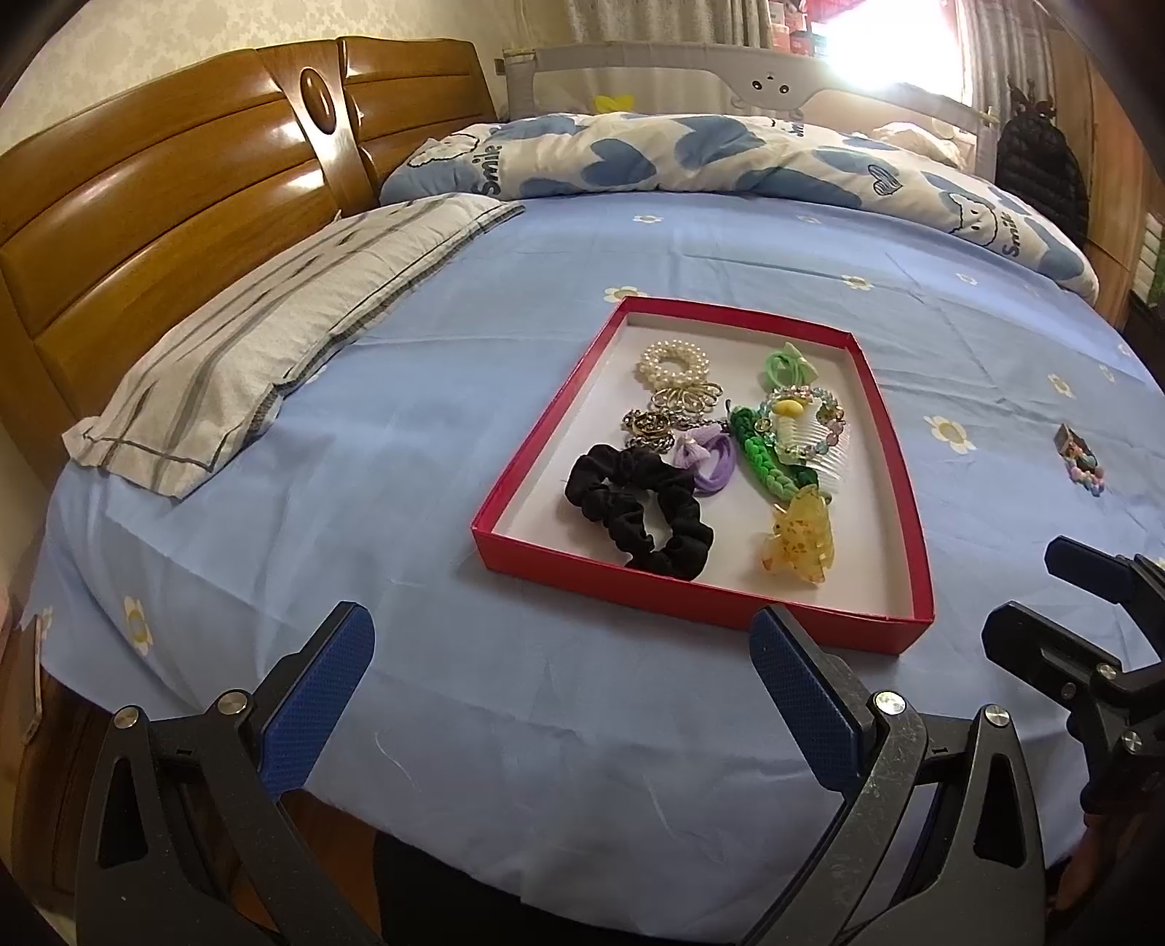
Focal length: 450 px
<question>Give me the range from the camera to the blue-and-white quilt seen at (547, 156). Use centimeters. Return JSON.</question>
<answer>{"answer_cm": 74.7}</answer>
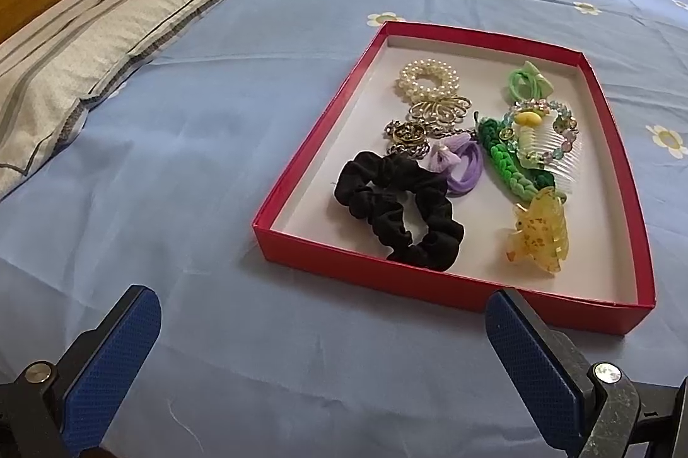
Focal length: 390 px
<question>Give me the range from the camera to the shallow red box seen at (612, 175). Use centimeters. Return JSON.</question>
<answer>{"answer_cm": 21.8}</answer>
